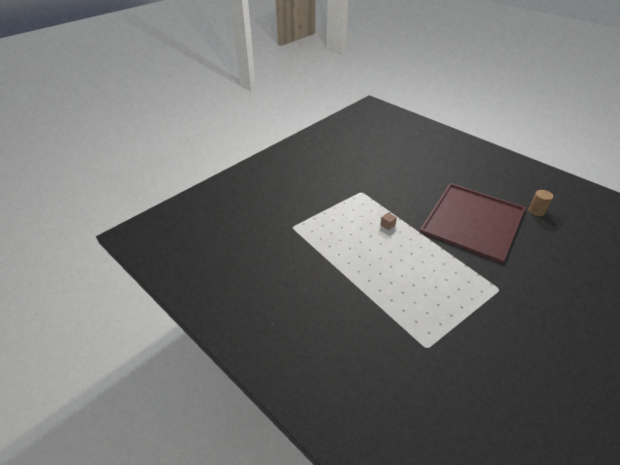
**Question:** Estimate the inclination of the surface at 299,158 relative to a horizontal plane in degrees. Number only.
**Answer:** 0

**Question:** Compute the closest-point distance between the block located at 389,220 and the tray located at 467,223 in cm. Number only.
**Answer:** 6.4

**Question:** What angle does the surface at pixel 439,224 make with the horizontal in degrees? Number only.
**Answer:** 0

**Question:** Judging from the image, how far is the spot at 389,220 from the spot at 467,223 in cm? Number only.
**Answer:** 21.6

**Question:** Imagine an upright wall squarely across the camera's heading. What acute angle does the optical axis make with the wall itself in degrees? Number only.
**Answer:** 47

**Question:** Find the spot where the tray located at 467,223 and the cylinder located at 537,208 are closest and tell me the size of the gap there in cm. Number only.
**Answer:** 1.2

